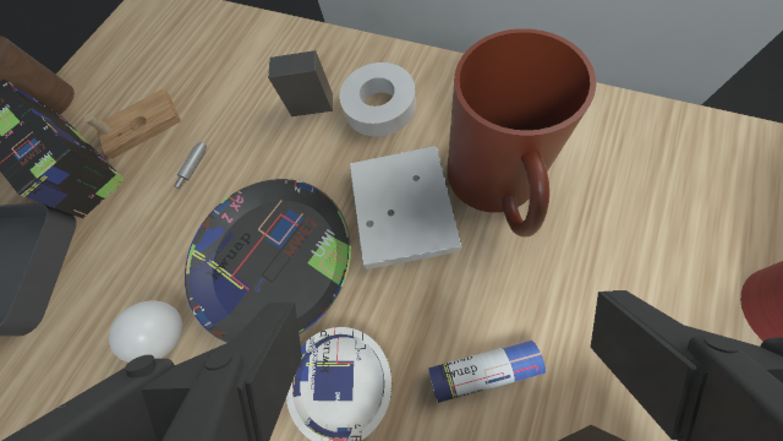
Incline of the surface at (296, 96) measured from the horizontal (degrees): 90 degrees
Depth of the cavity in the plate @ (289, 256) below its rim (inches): 0.5 inches
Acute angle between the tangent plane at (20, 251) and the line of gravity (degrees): 90 degrees
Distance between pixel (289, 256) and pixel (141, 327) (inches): 4.1 inches
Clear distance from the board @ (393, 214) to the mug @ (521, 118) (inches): 0.2 inches
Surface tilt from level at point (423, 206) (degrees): 0 degrees
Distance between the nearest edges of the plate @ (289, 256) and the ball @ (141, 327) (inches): 0.4 inches
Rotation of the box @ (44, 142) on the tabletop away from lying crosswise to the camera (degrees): 39 degrees
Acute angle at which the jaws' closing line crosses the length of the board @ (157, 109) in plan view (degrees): 30 degrees
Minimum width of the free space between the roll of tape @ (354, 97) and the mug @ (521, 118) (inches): 2.0 inches
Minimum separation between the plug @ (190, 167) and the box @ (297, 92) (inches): 3.3 inches
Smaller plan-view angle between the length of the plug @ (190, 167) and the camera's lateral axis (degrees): 71 degrees
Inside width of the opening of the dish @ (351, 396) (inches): 2.5 inches
